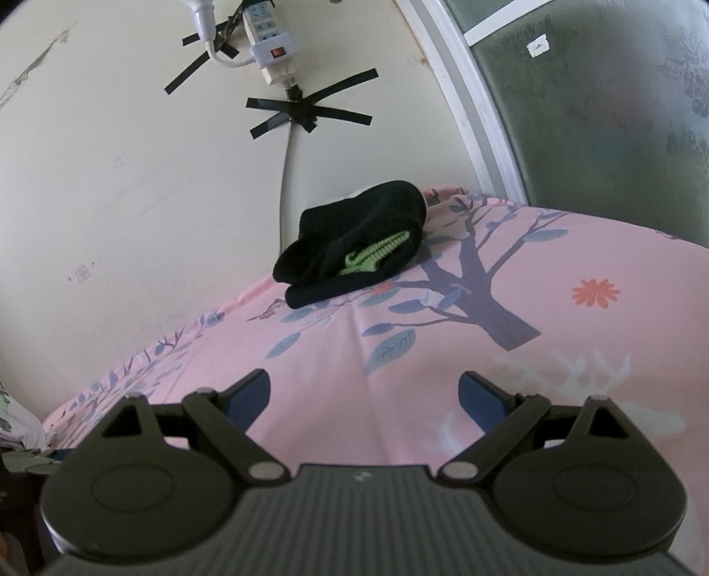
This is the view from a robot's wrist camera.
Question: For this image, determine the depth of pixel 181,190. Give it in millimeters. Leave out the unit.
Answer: 483

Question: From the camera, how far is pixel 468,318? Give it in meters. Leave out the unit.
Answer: 0.225

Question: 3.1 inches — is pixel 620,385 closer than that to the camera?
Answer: no

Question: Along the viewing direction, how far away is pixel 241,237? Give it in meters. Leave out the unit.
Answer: 0.532

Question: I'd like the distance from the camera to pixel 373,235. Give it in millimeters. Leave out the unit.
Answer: 353

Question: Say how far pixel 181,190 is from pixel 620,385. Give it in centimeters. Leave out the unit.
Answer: 61.0

